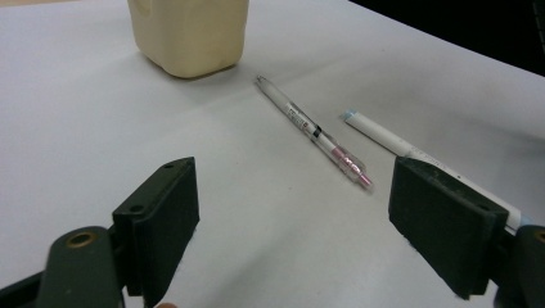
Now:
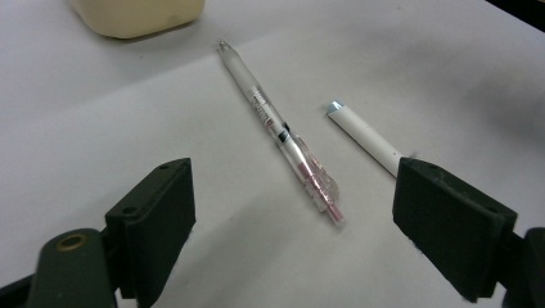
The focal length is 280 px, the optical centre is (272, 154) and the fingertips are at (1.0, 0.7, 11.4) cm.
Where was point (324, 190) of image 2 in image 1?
[355, 164]
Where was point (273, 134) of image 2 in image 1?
[308, 133]
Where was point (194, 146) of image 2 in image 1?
[253, 144]
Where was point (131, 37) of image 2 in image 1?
[193, 77]
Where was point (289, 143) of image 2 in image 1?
[322, 137]
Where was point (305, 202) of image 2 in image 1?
[339, 176]
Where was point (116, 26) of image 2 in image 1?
[185, 66]
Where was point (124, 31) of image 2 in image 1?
[190, 70]
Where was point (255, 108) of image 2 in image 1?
[291, 117]
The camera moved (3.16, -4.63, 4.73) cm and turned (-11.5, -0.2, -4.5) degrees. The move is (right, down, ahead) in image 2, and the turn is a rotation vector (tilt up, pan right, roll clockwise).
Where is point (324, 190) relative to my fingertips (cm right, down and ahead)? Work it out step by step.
In image 1: (355, 164)
Lens distortion: small
With the camera's turn undone = (355, 164) rotated by (11.5, 0.2, 4.5) degrees = (358, 114)
Disparity in y = 114 − 190 = -76 px
Pixels from centre = 114 − 154 = -40 px
Depth = (focal length × move down − pixels from centre × move ahead) ÷ disparity = (280 × (-4.63) − (-40) × 4.73) ÷ (-76) = (-1296.4 − (-189.2)) ÷ (-76) = -1107.2 ÷ (-76) = 14.6 cm
Right of the camera = (x − centre x) × depth ÷ focal length = (324 − 272) × 14.6 ÷ 280 = 2.7 cm
Down from the camera = (y − centre y) × depth ÷ focal length = (190 − 154) × 14.6 ÷ 280 = 1.9 cm
From the fingertips = (right, down, depth) − fingertips = (2.7, 1.9, 14.6) − (1.0, 0.7, 11.4) = (1.7, 1.2, 3.2) cm
Between the fingers? no
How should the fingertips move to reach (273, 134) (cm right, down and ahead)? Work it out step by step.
In image 1: (308, 133)
Lens distortion: small
With the camera's turn undone = (308, 133) rotated by (11.5, 0.2, 4.5) degrees = (314, 78)
Disparity in y = 78 − 134 = -56 px
Pixels from centre = 78 − 154 = -76 px
Depth = (focal length × move down − pixels from centre × move ahead) ÷ disparity = (280 × (-4.63) − (-76) × 4.73) ÷ (-56) = (-1296.4 − (-359.48)) ÷ (-56) = -936.92 ÷ (-56) = 16.7 cm
Right of the camera = (x − centre x) × depth ÷ focal length = (273 − 272) × 16.7 ÷ 280 = 0.1 cm
Down from the camera = (y − centre y) × depth ÷ focal length = (134 − 154) × 16.7 ÷ 280 = -1.2 cm
From the fingertips = (right, down, depth) − fingertips = (0.1, -1.2, 16.7) − (1.0, 0.7, 11.4) = (-0.9, -1.9, 5.3) cm
Between the fingers? no
